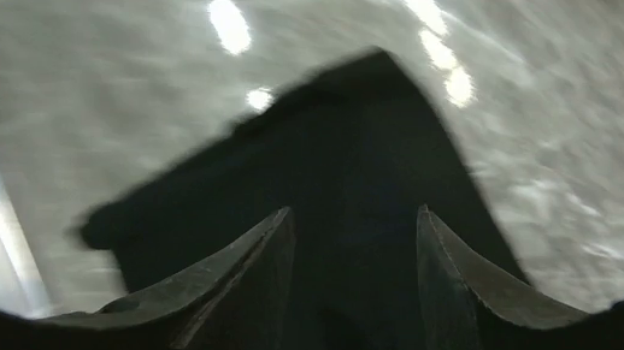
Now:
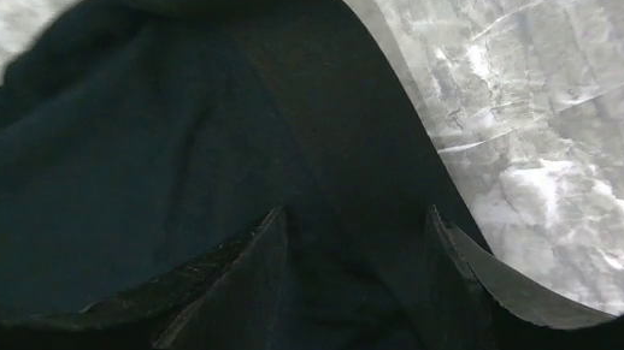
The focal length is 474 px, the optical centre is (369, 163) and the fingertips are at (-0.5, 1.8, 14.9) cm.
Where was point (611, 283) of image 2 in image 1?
[586, 263]
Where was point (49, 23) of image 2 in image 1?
[274, 101]
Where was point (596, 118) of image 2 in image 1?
[563, 155]
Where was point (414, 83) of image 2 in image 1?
[455, 135]
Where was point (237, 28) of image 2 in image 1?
[371, 106]
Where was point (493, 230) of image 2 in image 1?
[505, 226]
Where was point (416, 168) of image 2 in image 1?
[454, 186]
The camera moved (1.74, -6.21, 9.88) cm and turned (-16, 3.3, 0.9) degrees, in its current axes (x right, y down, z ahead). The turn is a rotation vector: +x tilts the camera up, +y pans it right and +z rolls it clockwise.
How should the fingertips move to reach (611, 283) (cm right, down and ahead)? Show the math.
In image 1: (586, 263)
Lens distortion: small
Without the rotation = (586, 263) rotated by (16, -3.3, -0.9) degrees = (551, 125)
Shift in y = 125 - 283 = -158 px
Pixels from centre = 125 - 163 = -38 px
Depth = (focal length * move down - pixels from centre * move ahead) / shift = (474 * (-6.21) - (-38) * 9.88) / (-158) = (-2943.54 - (-375.44)) / (-158) = -2568.1 / (-158) = 16.3 cm
Right of the camera = (x - centre x) * depth / focal length = (611 - 369) * 16.3 / 474 = 8.3 cm
Down from the camera = (y - centre y) * depth / focal length = (283 - 163) * 16.3 / 474 = 4.1 cm
Offset = (right, down, depth) - fingertips = (8.3, 4.1, 16.3) - (-0.5, 1.8, 14.9) = (8.8, 2.3, 1.4) cm
Is that point where the fingertips would close? no
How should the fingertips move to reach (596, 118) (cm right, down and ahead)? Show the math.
In image 1: (563, 155)
Lens distortion: small
Without the rotation = (563, 155) rotated by (16, -3.3, -0.9) degrees = (538, 17)
Shift in y = 17 - 118 = -101 px
Pixels from centre = 17 - 163 = -146 px
Depth = (focal length * move down - pixels from centre * move ahead) / shift = (474 * (-6.21) - (-146) * 9.88) / (-101) = (-2943.54 - (-1442.48)) / (-101) = -1501.06 / (-101) = 14.9 cm
Right of the camera = (x - centre x) * depth / focal length = (596 - 369) * 14.9 / 474 = 7.1 cm
Down from the camera = (y - centre y) * depth / focal length = (118 - 163) * 14.9 / 474 = -1.4 cm
Offset = (right, down, depth) - fingertips = (7.1, -1.4, 14.9) - (-0.5, 1.8, 14.9) = (7.6, -3.2, 0.0) cm
Is that point where the fingertips would close? no
